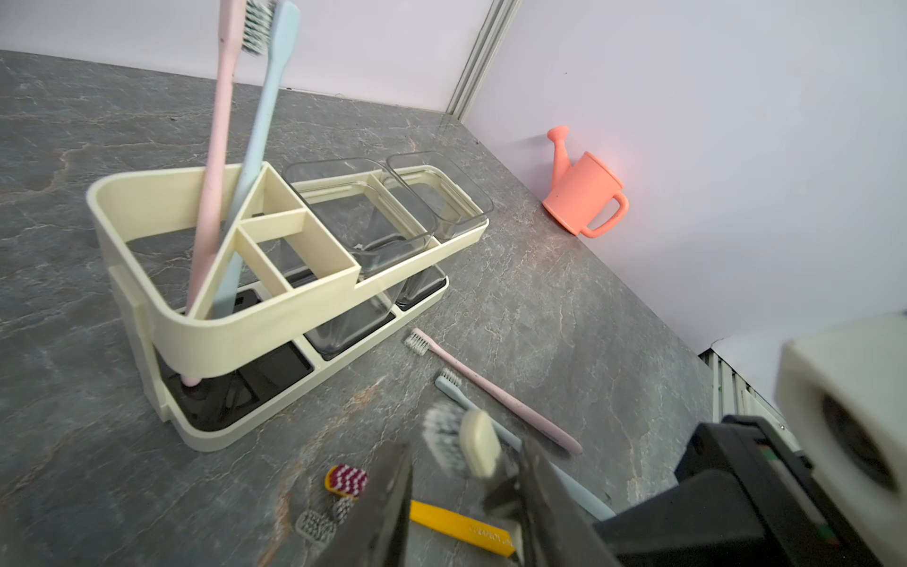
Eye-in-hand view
pointing at the pale blue brush located at (285, 26): required horizontal and vertical move
No need to be exact.

left: 79 mm and up: 119 mm

Tell me whether the jaws would still fall short of the pale blue brush located at (285, 26) once pushed 200 mm along their axis. True or false?

false

Would moving the gripper 100 mm in its pointing direction leave it still before the pink toothbrush located at (417, 341)? True or false?

true

Relative to the hand, does the pink toothbrush located at (417, 341) fall on the left or right?

left

